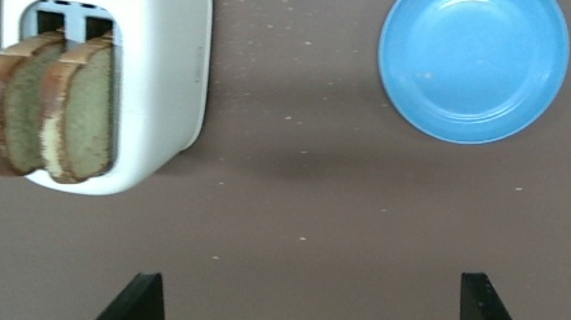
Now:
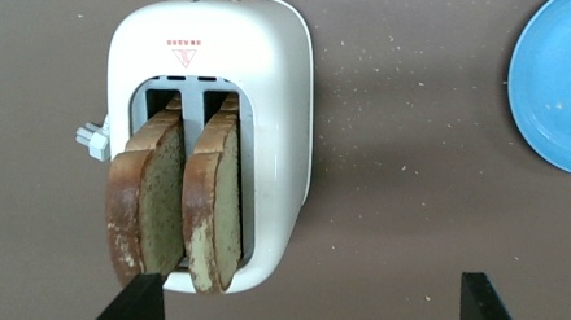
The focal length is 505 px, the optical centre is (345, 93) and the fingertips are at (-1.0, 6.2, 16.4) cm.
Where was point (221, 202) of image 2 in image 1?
[79, 106]
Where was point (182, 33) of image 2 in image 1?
out of view
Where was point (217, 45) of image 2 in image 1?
out of view
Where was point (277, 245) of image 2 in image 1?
[140, 157]
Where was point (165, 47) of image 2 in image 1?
out of view
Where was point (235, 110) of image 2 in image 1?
[110, 36]
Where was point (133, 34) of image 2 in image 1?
out of view
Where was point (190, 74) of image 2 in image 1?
[73, 0]
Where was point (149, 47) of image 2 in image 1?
out of view
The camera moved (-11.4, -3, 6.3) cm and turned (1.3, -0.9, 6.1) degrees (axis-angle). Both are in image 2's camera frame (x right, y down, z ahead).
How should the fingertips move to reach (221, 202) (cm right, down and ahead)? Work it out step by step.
Same point in image 1: (79, 106)
Lens distortion: small
Corrected for the turn = (79, 106) rotated by (-1.3, 0.9, -6.1) degrees = (92, 145)
Disparity in x = 92 - 221 = -129 px
Pixels from centre = 92 - 345 = -253 px
Depth = (focal length · move right - pixels from centre · move ahead) / disparity = (505 · (-11.4) - (-253) · 6.3) / (-129) = (-5757 - (-1593.9)) / (-129) = -4163.1 / (-129) = 32.3 cm
Right of the camera = (x - centre x) · depth / focal length = (221 - 345) · 32.3 / 505 = -7.9 cm
Down from the camera = (y - centre y) · depth / focal length = (202 - 93) · 32.3 / 505 = 7.0 cm
From the fingertips = (right, down, depth) - fingertips = (-7.9, 7.0, 32.3) - (-1.0, 6.2, 16.4) = (-6.9, 0.8, 15.9) cm
If I closed now, would that point be between the fingertips? no
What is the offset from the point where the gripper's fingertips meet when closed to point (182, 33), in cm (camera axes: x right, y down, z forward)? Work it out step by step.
Same point in image 1: out of view, so can't triangulate
Depth ≈ 33.9 cm
Right of the camera = (x - centre x) · depth / focal length = (182 - 345) · 33.9 / 505 = -10.9 cm
Down from the camera = (y - centre y) · depth / focal length = (33 - 93) · 33.9 / 505 = -4.0 cm
From the fingertips = (right, down, depth) - fingertips = (-10.9, -4.0, 33.9) - (-1.0, 6.2, 16.4) = (-9.9, -10.2, 17.5) cm
If I closed now, would that point be between the fingertips? no
